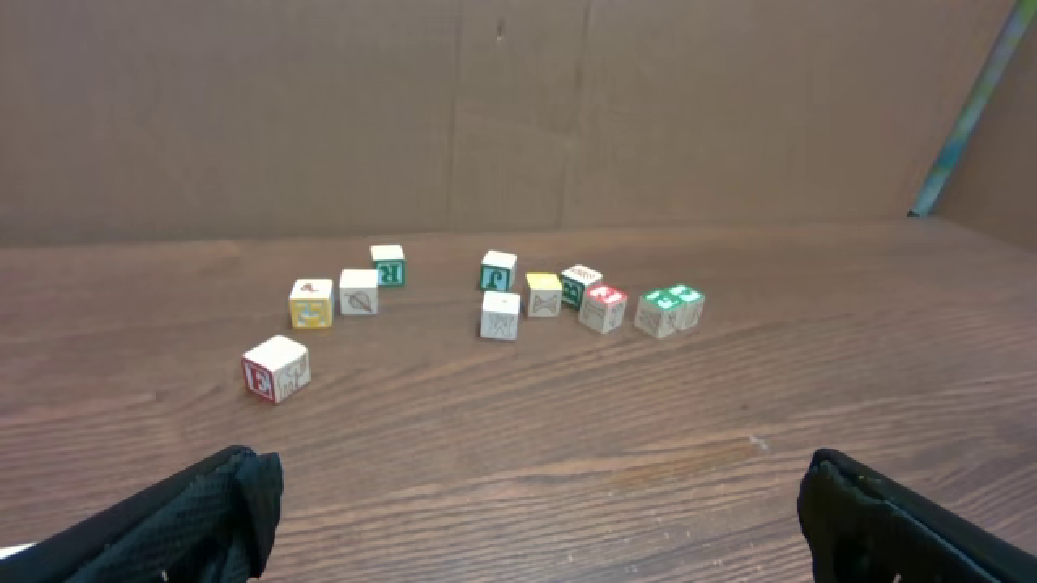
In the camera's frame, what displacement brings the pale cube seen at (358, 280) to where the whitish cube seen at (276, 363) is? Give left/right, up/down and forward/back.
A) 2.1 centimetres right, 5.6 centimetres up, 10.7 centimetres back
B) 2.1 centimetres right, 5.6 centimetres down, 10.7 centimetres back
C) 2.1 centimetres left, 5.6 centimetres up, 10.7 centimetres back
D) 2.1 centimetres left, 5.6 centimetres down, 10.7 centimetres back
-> D
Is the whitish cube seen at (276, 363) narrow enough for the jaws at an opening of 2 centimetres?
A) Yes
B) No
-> B
